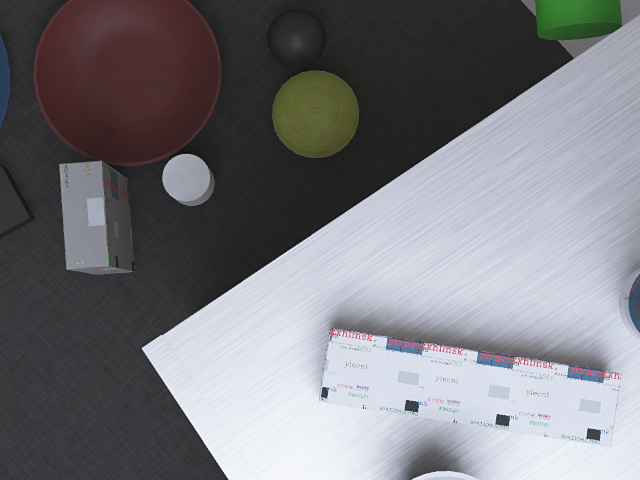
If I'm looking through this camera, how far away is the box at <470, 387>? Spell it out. Eighty-nine centimetres.
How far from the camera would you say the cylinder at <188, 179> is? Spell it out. One hundred thirty centimetres.
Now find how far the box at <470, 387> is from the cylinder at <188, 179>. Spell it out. Forty-nine centimetres.
